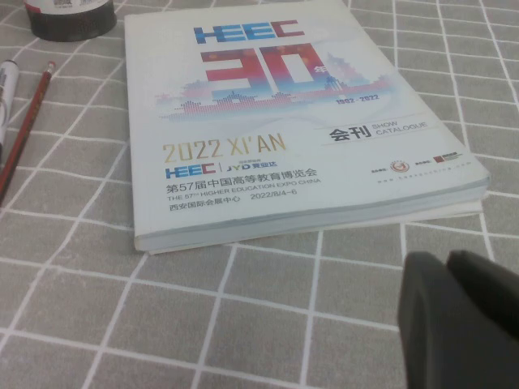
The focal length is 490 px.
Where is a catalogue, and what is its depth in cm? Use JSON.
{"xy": [268, 121], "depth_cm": 34.5}
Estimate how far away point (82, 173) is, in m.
0.327
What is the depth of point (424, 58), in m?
0.452
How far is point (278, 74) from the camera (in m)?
0.393
